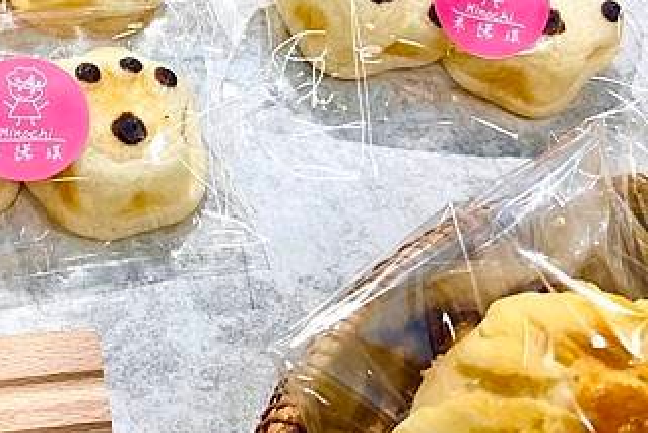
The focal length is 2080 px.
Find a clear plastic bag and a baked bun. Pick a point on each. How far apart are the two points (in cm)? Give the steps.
Clear plastic bag: pixel (17, 228), depth ≈ 64.0 cm
Baked bun: pixel (128, 151), depth ≈ 62.9 cm
Difference across the image ≈ 4.2 cm
Depth difference = 64.0 − 62.9 = 1.1 cm
Distance = √(difference across the image² + depth difference²) = √(4.2² + 1.1²) = 4.3 cm
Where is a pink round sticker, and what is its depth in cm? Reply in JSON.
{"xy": [23, 118], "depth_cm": 62.8}
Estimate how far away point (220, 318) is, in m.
0.629
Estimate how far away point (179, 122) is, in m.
0.642
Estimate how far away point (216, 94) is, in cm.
67.1
